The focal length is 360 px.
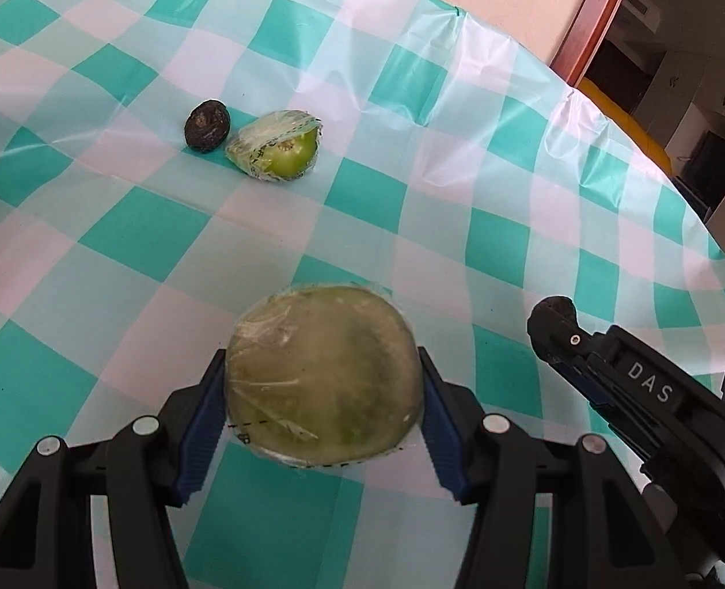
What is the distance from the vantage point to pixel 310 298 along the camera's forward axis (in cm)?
11.5

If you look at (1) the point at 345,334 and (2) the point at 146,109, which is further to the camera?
(2) the point at 146,109

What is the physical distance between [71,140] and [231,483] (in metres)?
0.235

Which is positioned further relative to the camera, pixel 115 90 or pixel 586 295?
pixel 586 295

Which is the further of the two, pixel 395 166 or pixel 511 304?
pixel 395 166

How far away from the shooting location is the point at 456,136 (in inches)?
10.85

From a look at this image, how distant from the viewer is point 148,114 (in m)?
0.197

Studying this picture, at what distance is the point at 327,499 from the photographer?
4.73 inches

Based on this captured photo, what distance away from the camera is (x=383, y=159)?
10.81 inches

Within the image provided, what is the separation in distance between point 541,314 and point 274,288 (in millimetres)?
146

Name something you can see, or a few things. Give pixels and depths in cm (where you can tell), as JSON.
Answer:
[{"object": "film-wrapped green fruit", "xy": [322, 376]}, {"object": "checked table", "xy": [35, 247], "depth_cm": 12.3}]

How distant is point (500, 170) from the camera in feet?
0.932

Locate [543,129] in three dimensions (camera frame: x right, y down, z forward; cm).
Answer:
(17.3, -14.8, 27.5)

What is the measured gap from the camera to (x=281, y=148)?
0.203 meters

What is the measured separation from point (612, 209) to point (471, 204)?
0.557 feet

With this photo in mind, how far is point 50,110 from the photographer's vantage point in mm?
141

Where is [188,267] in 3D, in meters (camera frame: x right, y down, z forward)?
(-0.086, -0.013, 0.161)

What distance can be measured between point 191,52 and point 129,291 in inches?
8.52
